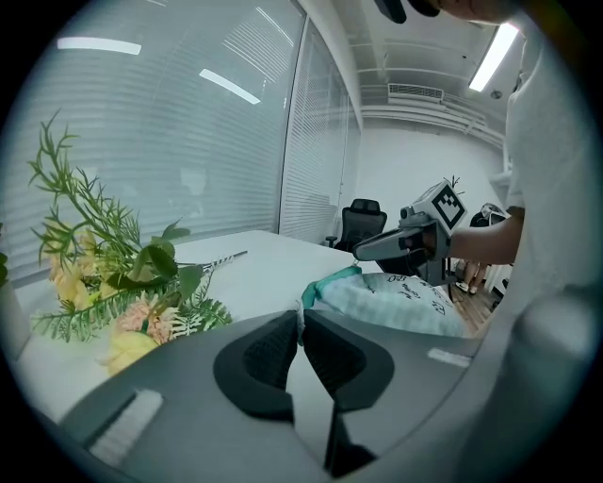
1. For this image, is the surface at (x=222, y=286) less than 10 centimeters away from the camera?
No.
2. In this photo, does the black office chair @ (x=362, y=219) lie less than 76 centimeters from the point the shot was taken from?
No.
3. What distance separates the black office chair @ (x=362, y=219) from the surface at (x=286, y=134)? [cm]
125.0 centimeters.
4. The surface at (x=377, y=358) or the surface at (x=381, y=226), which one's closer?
The surface at (x=377, y=358).
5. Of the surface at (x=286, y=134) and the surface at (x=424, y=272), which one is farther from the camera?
The surface at (x=286, y=134).
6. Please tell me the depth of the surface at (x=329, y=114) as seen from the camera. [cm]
91.0 centimeters.
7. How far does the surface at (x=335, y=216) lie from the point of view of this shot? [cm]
158.6 centimeters.
